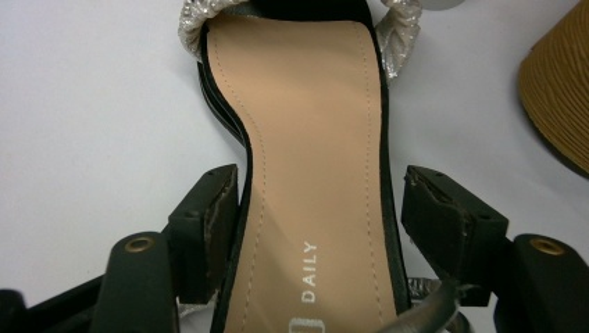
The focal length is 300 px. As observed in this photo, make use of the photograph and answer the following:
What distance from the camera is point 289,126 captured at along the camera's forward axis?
0.335 ft

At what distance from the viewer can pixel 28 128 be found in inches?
5.76

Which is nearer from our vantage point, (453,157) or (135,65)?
(453,157)

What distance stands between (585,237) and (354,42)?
0.12 metres

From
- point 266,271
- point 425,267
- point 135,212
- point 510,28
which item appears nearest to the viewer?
point 266,271

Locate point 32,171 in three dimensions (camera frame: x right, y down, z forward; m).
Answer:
(-0.122, 0.002, 0.139)

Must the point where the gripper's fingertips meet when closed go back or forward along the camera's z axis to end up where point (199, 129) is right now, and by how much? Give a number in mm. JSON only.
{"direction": "forward", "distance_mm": 30}

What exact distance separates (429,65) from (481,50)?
28mm

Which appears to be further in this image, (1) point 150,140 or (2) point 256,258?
(1) point 150,140

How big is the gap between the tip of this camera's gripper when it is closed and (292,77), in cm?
4.9

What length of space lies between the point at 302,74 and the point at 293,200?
67 mm

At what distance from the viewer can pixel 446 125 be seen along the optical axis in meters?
0.14

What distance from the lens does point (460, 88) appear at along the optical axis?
14.4cm

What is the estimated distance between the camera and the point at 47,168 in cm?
13.9

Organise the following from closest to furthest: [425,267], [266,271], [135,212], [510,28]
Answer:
[266,271]
[425,267]
[135,212]
[510,28]

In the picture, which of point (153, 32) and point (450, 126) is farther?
point (153, 32)

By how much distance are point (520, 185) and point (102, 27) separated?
0.726ft

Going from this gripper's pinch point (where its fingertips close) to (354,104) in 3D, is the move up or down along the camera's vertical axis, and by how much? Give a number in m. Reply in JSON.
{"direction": "up", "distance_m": 0.031}

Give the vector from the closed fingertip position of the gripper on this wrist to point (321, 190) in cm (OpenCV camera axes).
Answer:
(-0.1, 0.0, -2.7)

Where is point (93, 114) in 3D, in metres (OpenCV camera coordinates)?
(-0.098, -0.025, 0.147)

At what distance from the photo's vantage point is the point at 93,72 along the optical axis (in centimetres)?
15.5

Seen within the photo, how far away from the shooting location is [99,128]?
14.5 cm

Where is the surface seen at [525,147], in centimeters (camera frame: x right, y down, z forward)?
(10.4, -0.8, 13.4)

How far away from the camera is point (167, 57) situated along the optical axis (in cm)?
15.6

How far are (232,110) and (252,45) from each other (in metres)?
0.04

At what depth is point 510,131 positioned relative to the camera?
0.447 ft

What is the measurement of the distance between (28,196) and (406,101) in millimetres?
179
